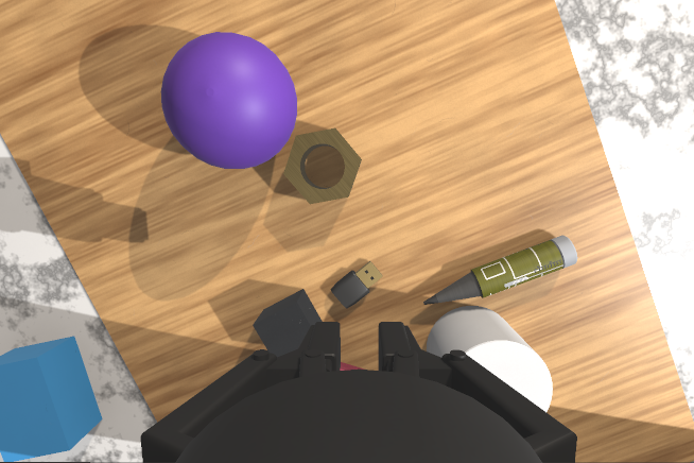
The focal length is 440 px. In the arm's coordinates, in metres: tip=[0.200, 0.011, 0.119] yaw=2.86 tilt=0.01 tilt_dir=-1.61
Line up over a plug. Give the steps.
Plug: at (356, 285)
Where the gripper would land: (360, 274)
Error right in the picture ≈ -0.002 m
Error up in the picture ≈ -0.006 m
Picture right, in the arm's axes = (cos(yaw), sin(yaw)) = (cos(2.86), sin(2.86)) = (-0.961, 0.278)
Picture up, in the arm's axes = (-sin(yaw), cos(yaw)) = (-0.278, -0.961)
Move = error right × picture right + error up × picture up = -0.002 × (-0.961, 0.278) + (-0.006) × (-0.278, -0.961) = (0.004, 0.005) m
Goal = tip + move = (0.200, 0.011) + (0.004, 0.005) = (0.204, 0.016) m
Length of the move = √(0.004² + 0.005²) = 0.006 m
Lined up before the move (within 0.02 m)? 0.006 < 0.02, so yes
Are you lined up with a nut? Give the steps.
Nut: at (299, 161)
Where the gripper would land: (360, 274)
Error right in the picture ≈ -0.034 m
Error up in the picture ≈ 0.067 m
Picture right, in the arm's axes = (cos(yaw), sin(yaw)) = (cos(2.86), sin(2.86)) = (-0.961, 0.278)
Picture up, in the arm's axes = (-sin(yaw), cos(yaw)) = (-0.278, -0.961)
Move = error right × picture right + error up × picture up = -0.034 × (-0.961, 0.278) + 0.067 × (-0.278, -0.961) = (0.014, -0.074) m
Goal = tip + move = (0.200, 0.011) + (0.014, -0.074) = (0.214, -0.063) m
Length of the move = √(0.014² + (-0.074)²) = 0.075 m
Lined up (within 0.02 m)? 0.075 ≥ 0.02, so no
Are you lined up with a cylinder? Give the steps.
Cylinder: at (493, 350)
Where the gripper would land: (360, 274)
Error right in the picture ≈ 0.067 m
Error up in the picture ≈ -0.026 m
Picture right, in the arm's axes = (cos(yaw), sin(yaw)) = (cos(2.86), sin(2.86)) = (-0.961, 0.278)
Picture up, in the arm's axes = (-sin(yaw), cos(yaw)) = (-0.278, -0.961)
Move = error right × picture right + error up × picture up = 0.067 × (-0.961, 0.278) + (-0.026) × (-0.278, -0.961) = (-0.057, 0.044) m
Goal = tip + move = (0.200, 0.011) + (-0.057, 0.044) = (0.143, 0.055) m
Length of the move = √((-0.057)² + 0.044²) = 0.072 m
Lined up (within 0.02 m)? 0.072 ≥ 0.02, so no
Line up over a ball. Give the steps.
Ball: at (228, 100)
Where the gripper would land: (360, 274)
Error right in the picture ≈ -0.059 m
Error up in the picture ≈ 0.093 m
Picture right, in the arm's axes = (cos(yaw), sin(yaw)) = (cos(2.86), sin(2.86)) = (-0.961, 0.278)
Picture up, in the arm's axes = (-sin(yaw), cos(yaw)) = (-0.278, -0.961)
Move = error right × picture right + error up × picture up = -0.059 × (-0.961, 0.278) + 0.093 × (-0.278, -0.961) = (0.031, -0.106) m
Goal = tip + move = (0.200, 0.011) + (0.031, -0.106) = (0.231, -0.095) m
Length of the move = √(0.031² + (-0.106)²) = 0.110 m
Lined up before the move (within 0.02 m)? 0.110 ≥ 0.02, so no
